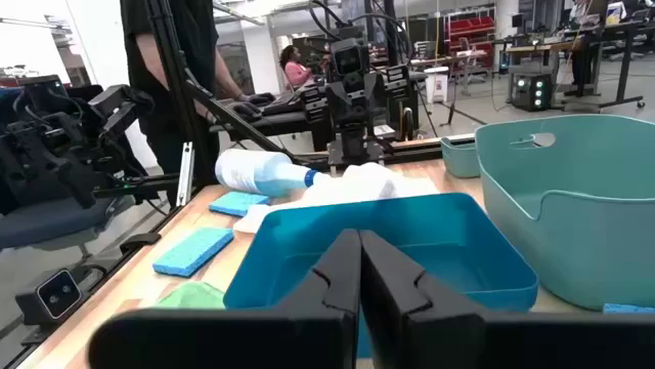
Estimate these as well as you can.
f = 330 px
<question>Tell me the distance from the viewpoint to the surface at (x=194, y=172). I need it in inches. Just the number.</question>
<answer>30</answer>
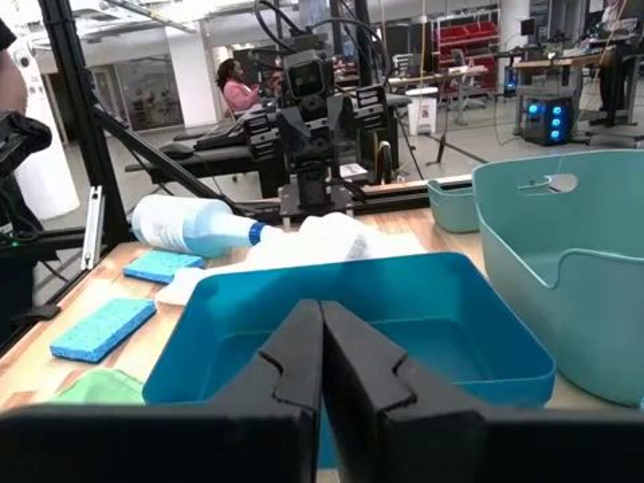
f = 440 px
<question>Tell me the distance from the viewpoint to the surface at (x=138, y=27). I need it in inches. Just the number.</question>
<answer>175</answer>
